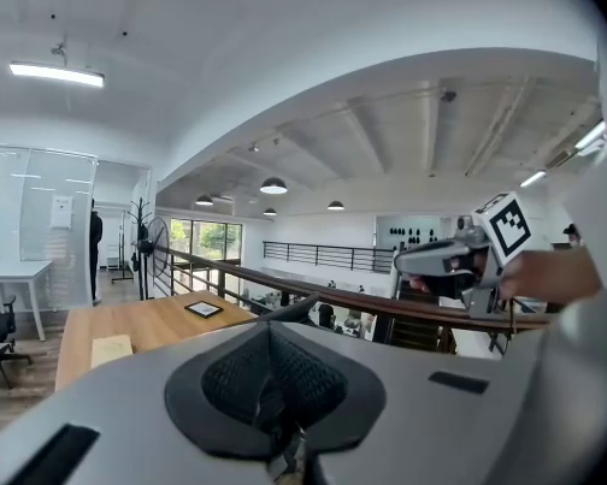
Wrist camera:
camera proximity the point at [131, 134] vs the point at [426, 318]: point at [426, 318]
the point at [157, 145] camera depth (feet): 6.9
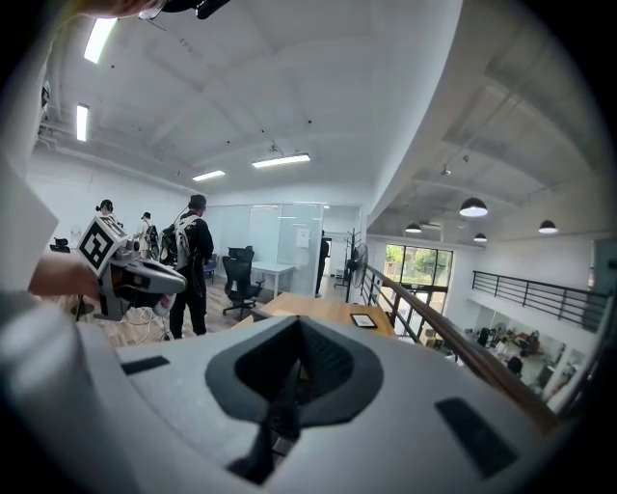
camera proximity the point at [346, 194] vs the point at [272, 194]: point at [346, 194]
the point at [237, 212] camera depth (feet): 13.3
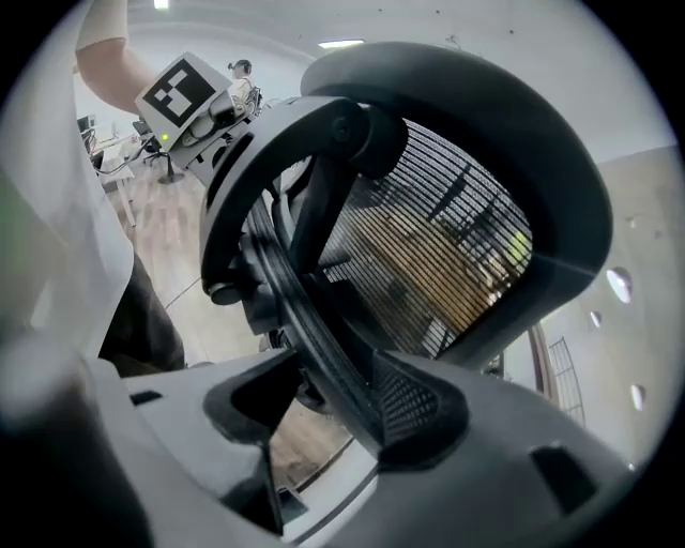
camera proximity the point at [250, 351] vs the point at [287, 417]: point at [287, 417]
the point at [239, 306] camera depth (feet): 3.3
